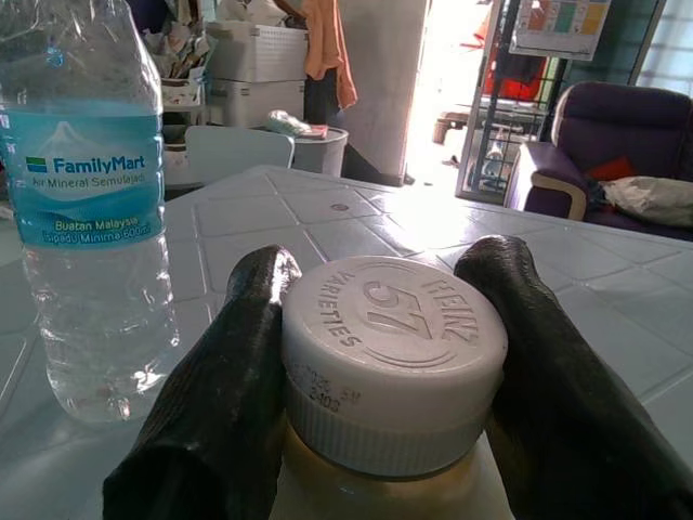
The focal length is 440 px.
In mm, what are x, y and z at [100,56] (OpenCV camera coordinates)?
(-88, -71, 155)

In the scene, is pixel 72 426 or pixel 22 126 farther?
pixel 72 426

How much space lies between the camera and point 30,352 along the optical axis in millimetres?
256

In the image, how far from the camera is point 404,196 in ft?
1.987

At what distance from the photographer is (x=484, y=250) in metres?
0.089

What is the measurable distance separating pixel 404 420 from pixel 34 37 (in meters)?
0.175

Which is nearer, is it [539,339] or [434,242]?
[539,339]

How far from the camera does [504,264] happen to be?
0.082 m

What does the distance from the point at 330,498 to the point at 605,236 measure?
1.862ft

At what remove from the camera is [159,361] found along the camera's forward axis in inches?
8.28

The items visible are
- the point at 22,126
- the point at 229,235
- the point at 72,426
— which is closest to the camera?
the point at 22,126

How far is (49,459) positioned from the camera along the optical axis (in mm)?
195

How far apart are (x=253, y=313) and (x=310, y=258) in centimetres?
33.5

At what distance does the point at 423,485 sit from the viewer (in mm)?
66

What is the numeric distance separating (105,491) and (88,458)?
0.178 metres

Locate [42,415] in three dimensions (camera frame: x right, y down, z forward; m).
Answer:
(-0.152, 0.080, 0.216)

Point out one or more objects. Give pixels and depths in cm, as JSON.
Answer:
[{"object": "sauce bottle", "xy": [396, 347], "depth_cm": 6.3}]

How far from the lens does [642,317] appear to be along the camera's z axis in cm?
36.2
